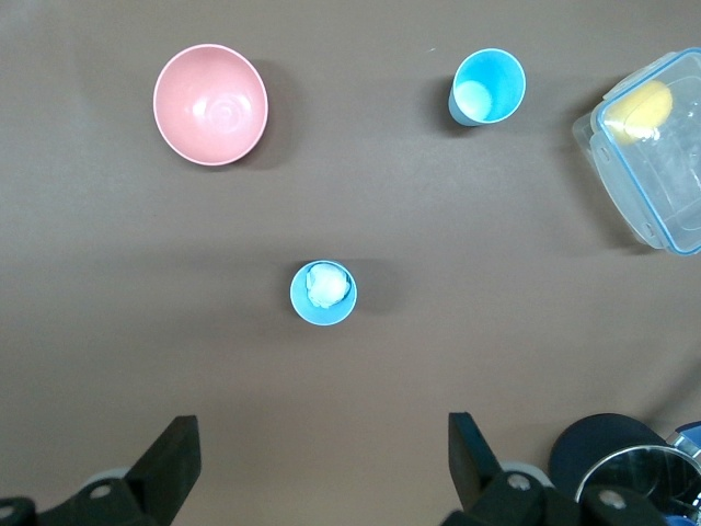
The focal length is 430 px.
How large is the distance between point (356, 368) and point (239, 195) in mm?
281

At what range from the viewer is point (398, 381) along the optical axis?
58.6 centimetres

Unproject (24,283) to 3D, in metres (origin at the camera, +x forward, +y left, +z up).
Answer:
(0.582, 0.456, -0.026)

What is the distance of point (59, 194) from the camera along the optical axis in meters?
0.561

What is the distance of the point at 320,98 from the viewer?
0.530 m

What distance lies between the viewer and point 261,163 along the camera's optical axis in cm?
54.6

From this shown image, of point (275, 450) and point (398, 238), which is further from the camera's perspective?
point (275, 450)

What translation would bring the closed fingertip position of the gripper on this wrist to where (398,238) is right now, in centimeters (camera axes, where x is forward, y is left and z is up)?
(39.1, -7.0, 9.4)

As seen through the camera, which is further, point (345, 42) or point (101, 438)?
point (101, 438)

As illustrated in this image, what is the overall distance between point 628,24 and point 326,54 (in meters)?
0.364

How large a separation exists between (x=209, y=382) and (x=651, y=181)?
0.606m

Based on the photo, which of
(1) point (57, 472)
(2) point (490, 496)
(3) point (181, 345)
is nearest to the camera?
(2) point (490, 496)

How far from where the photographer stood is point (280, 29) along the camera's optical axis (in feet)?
1.702

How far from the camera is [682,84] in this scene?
1.488 feet

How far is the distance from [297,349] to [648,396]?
487mm

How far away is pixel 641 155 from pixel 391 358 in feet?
1.254

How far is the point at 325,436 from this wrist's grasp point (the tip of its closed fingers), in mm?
477

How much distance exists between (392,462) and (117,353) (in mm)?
420

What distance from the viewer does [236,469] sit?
2.021 ft

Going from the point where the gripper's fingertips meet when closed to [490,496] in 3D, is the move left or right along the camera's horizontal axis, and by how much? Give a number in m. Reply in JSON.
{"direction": "right", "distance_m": 0.043}

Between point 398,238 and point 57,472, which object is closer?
point 398,238

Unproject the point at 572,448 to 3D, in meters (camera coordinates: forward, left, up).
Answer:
(0.555, -0.289, -0.243)

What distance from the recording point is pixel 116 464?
622 mm

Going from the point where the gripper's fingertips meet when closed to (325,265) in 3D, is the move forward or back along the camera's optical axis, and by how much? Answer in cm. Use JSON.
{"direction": "forward", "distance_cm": 38.5}

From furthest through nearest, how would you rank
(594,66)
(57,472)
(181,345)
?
(57,472) > (181,345) > (594,66)

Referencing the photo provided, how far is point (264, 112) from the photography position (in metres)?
0.492

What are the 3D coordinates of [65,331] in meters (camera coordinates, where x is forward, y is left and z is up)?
(0.591, 0.405, -0.094)
